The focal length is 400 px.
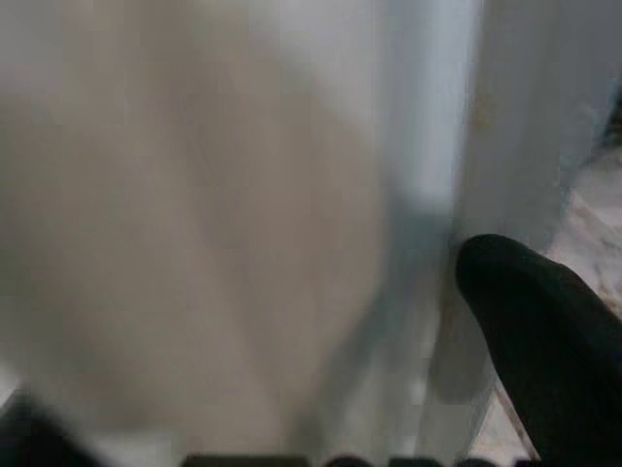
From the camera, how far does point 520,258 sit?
83 mm
